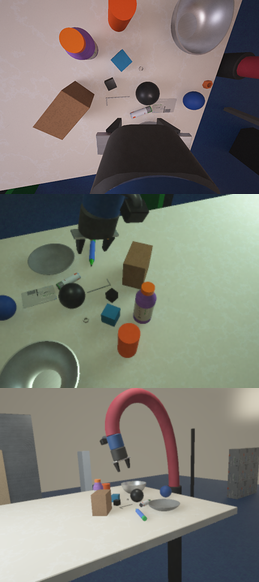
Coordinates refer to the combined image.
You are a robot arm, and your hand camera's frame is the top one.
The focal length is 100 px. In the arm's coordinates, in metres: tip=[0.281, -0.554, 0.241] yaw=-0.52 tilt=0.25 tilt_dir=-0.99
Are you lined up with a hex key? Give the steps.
Hex key: at (115, 97)
Going straight down, the gripper lands at: (123, 89)
Gap right in the picture ≈ -0.024 m
Gap up in the picture ≈ -0.022 m
Picture right, in the arm's axes = (cos(yaw), sin(yaw)) = (cos(-0.52), sin(-0.52)) = (0.868, -0.497)
Picture up, in the arm's axes = (-sin(yaw), cos(yaw)) = (0.497, 0.868)
Move = gap right × picture right + gap up × picture up = -0.024 × (0.868, -0.497) + (-0.022) × (0.497, 0.868) = (-0.032, -0.007) m
New position = tip + move = (0.281, -0.554) + (-0.032, -0.007) = (0.249, -0.561) m
Distance to move = √((-0.032)² + (-0.007)²) = 0.033 m
Lined up (within 0.02 m)? 0.033 ≥ 0.02, so no
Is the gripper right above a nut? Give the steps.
Nut: at (143, 68)
Going straight down, the gripper lands at: (123, 89)
Gap right in the picture ≈ 0.058 m
Gap up in the picture ≈ 0.060 m
Picture right, in the arm's axes = (cos(yaw), sin(yaw)) = (cos(-0.52), sin(-0.52)) = (0.868, -0.497)
Picture up, in the arm's axes = (-sin(yaw), cos(yaw)) = (0.497, 0.868)
Move = gap right × picture right + gap up × picture up = 0.058 × (0.868, -0.497) + 0.060 × (0.497, 0.868) = (0.080, 0.023) m
New position = tip + move = (0.281, -0.554) + (0.080, 0.023) = (0.361, -0.531) m
Distance to move = √(0.080² + 0.023²) = 0.083 m
Lined up (within 0.02 m)? 0.083 ≥ 0.02, so no
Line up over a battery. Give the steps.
Battery: at (140, 112)
Going straight down, the gripper lands at: (123, 89)
Gap right in the picture ≈ 0.053 m
Gap up in the picture ≈ -0.071 m
Picture right, in the arm's axes = (cos(yaw), sin(yaw)) = (cos(-0.52), sin(-0.52)) = (0.868, -0.497)
Picture up, in the arm's axes = (-sin(yaw), cos(yaw)) = (0.497, 0.868)
Move = gap right × picture right + gap up × picture up = 0.053 × (0.868, -0.497) + (-0.071) × (0.497, 0.868) = (0.011, -0.088) m
New position = tip + move = (0.281, -0.554) + (0.011, -0.088) = (0.292, -0.642) m
Distance to move = √(0.011² + (-0.088)²) = 0.089 m
Lined up already (within 0.02 m)? 0.089 ≥ 0.02, so no
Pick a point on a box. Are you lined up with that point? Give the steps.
Box: at (65, 111)
Going straight down, the gripper lands at: (123, 89)
Gap right in the picture ≈ -0.127 m
Gap up in the picture ≈ -0.009 m
Picture right, in the arm's axes = (cos(yaw), sin(yaw)) = (cos(-0.52), sin(-0.52)) = (0.868, -0.497)
Picture up, in the arm's axes = (-sin(yaw), cos(yaw)) = (0.497, 0.868)
Move = gap right × picture right + gap up × picture up = -0.127 × (0.868, -0.497) + (-0.009) × (0.497, 0.868) = (-0.115, 0.055) m
New position = tip + move = (0.281, -0.554) + (-0.115, 0.055) = (0.166, -0.499) m
Distance to move = √((-0.115)² + 0.055²) = 0.127 m
Lined up (within 0.02 m)? 0.127 ≥ 0.02, so no
